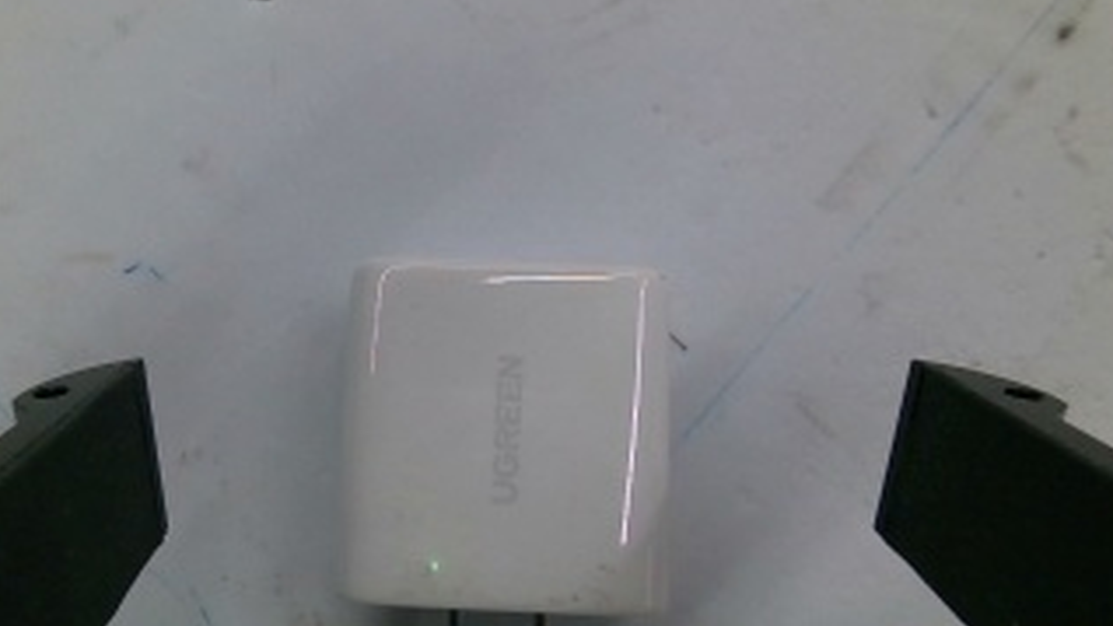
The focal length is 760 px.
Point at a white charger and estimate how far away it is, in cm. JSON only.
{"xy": [505, 403], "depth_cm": 10.7}
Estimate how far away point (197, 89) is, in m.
0.139
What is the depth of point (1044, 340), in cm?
13.1
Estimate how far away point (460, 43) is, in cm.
14.0
